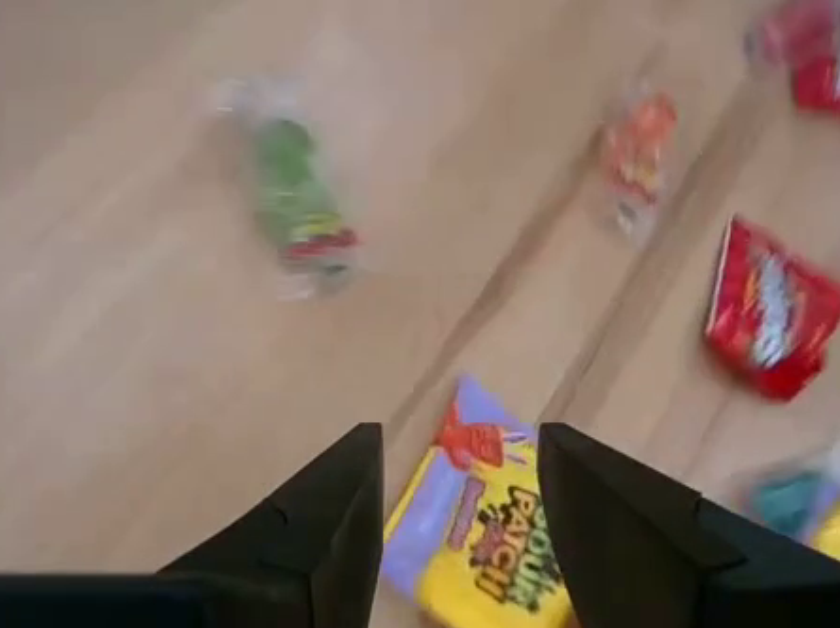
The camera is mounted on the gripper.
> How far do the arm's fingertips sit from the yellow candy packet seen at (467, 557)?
~11.2 centimetres
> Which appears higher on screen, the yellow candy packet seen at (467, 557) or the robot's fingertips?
the robot's fingertips
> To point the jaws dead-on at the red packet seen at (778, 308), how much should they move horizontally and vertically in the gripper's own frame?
15.8 centimetres right / 2.2 centimetres down
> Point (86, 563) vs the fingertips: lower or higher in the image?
lower
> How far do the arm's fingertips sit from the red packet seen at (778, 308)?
~23.1 centimetres
